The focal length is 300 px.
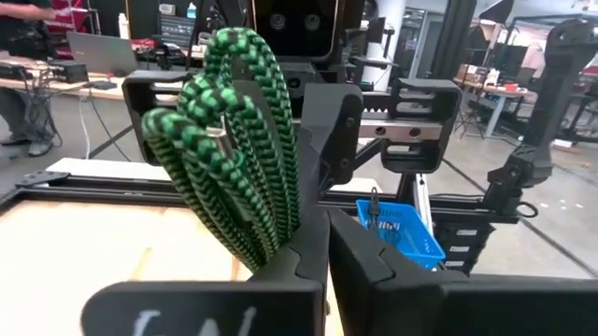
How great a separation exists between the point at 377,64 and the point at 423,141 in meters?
3.58

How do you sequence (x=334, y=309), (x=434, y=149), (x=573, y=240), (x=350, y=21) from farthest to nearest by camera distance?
1. (x=573, y=240)
2. (x=334, y=309)
3. (x=434, y=149)
4. (x=350, y=21)

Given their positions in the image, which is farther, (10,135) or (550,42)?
(10,135)

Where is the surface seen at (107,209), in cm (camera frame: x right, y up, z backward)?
(-35.2, -7.1, -54.6)

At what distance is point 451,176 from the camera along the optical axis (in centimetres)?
312.8

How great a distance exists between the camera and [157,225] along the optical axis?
52.4 centimetres

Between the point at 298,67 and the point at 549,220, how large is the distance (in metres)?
3.18

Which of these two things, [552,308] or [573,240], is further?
[573,240]

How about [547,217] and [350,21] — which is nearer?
[350,21]

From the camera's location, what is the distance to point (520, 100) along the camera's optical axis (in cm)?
414.8

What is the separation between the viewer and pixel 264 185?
0.09m

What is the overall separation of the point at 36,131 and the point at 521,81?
5.70 metres

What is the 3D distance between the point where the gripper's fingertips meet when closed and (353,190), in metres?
0.61

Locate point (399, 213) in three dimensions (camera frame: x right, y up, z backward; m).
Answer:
(0.186, -0.081, -0.575)

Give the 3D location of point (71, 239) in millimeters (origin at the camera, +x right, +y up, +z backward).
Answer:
(-357, -107, -465)

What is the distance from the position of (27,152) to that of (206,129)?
3.25 metres

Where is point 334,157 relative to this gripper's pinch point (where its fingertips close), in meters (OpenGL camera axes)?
(0.008, 0.027, -0.061)

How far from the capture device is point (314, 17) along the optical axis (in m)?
0.16

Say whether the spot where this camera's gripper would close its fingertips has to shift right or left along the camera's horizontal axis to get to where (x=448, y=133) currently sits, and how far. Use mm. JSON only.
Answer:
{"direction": "right", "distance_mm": 77}

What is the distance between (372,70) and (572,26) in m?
3.26

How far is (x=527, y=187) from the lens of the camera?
0.63 metres

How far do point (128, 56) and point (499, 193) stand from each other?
7.238ft

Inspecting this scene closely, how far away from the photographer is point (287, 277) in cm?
6.0

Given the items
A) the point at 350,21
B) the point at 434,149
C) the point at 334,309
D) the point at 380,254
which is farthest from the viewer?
the point at 334,309

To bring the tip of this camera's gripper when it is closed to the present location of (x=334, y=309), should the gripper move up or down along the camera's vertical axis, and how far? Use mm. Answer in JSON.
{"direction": "down", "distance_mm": 168}

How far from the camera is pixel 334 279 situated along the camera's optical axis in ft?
0.30

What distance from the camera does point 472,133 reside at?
15.818 ft
